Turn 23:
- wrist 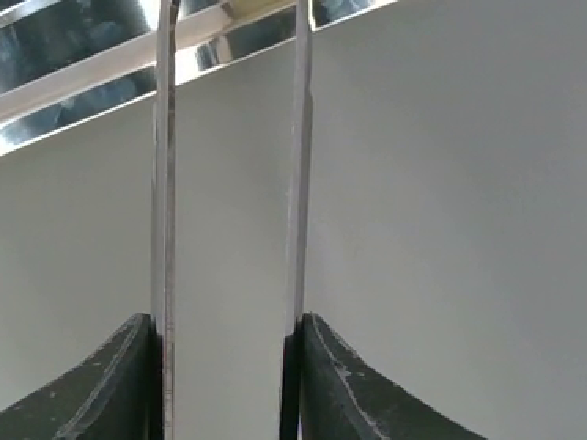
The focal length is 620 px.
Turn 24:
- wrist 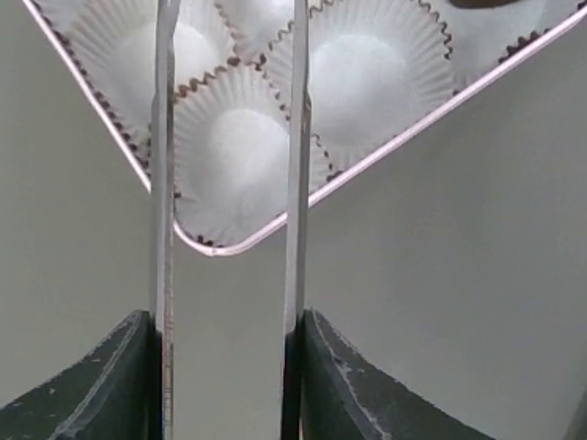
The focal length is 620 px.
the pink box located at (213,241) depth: 22.6cm
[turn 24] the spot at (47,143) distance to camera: 27.1cm
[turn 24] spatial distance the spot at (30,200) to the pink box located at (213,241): 10.1cm
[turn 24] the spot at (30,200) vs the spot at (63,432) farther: the spot at (30,200)
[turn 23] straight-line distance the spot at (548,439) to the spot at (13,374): 22.8cm
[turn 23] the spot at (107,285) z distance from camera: 24.2cm
